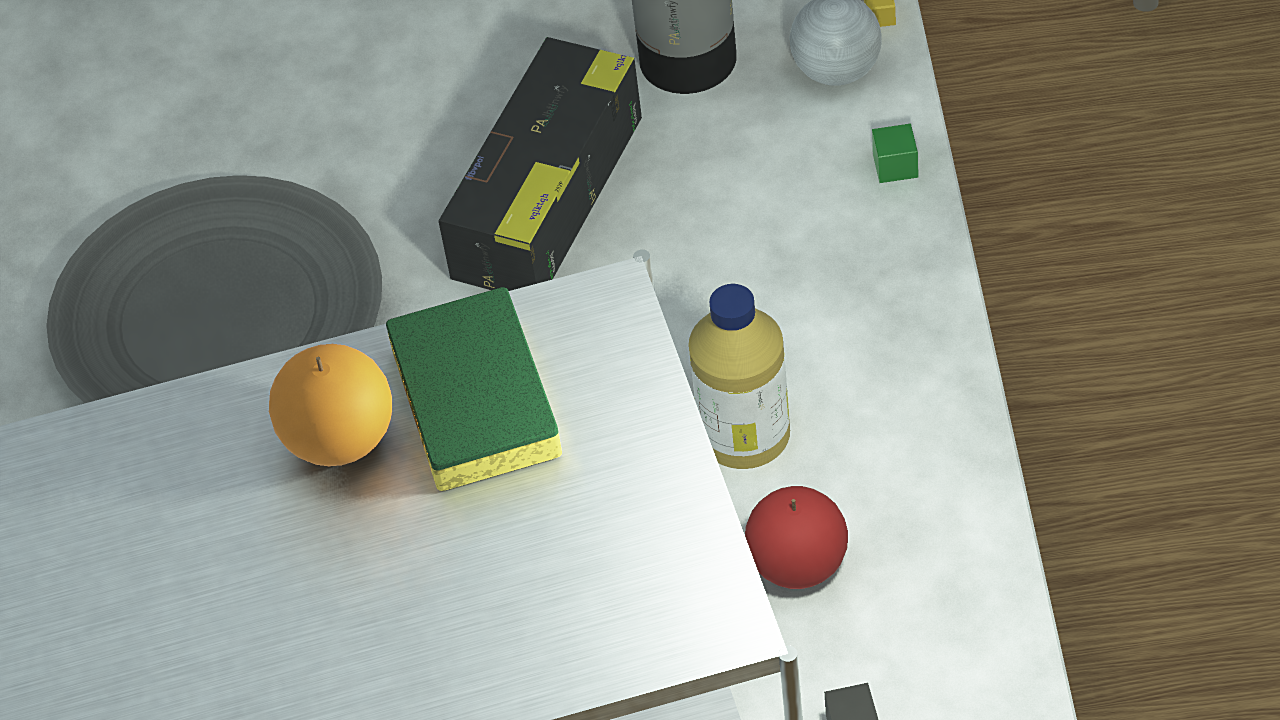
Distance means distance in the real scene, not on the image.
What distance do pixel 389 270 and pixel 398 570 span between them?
0.592 meters

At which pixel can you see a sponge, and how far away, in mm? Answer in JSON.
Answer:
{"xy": [473, 389], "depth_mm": 1745}

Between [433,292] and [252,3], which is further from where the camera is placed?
[252,3]

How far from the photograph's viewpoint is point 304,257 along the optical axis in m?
2.269

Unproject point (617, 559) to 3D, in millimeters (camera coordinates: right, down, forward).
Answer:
(-13, 111, 1694)

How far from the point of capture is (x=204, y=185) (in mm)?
2308

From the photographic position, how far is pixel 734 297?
202.8 cm

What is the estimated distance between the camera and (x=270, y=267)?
226.9 centimetres

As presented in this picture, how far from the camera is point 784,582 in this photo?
2.023 metres

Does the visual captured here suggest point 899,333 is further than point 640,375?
Yes

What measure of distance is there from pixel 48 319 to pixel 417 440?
57.2cm

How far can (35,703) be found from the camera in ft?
5.470

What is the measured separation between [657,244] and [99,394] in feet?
1.383

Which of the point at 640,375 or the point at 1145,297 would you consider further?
the point at 1145,297

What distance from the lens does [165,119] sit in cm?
238.0

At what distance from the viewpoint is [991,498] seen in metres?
2.085

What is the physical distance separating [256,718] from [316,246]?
68.2cm

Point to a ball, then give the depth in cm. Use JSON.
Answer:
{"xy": [835, 40], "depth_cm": 228.8}

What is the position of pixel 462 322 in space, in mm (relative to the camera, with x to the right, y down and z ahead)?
(-104, -22, 1777)
